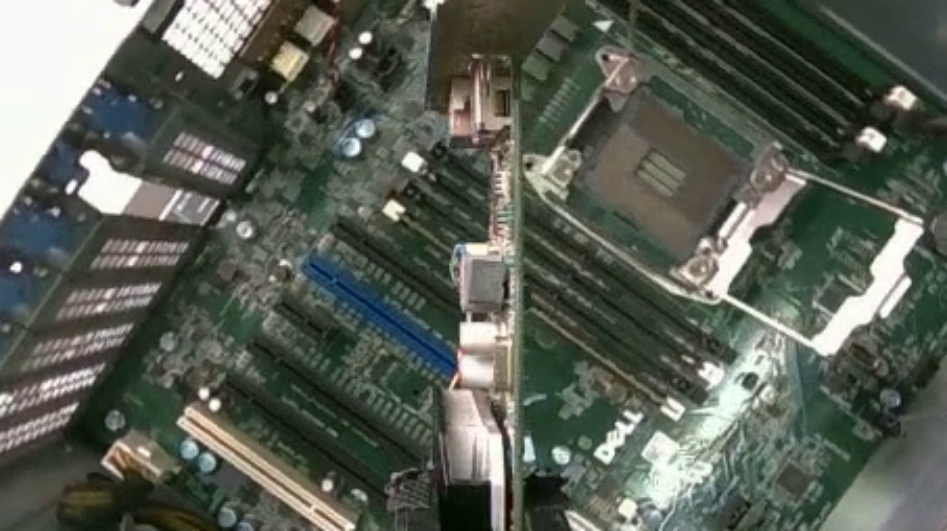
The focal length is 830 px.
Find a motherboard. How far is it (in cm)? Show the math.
Pixel: (707, 423)
Endpoints: (256, 102), (842, 492)
Size in the image = √((842 - 256)² + (492 - 102)²) = 704 px
Actual size ≈ 29.9 cm
Depth = focal length · actual size / size in the image = 830 · 29.9 / 704 = 35.3 cm
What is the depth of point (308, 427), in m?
0.350
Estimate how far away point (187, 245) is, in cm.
33.9
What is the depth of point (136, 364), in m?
0.355
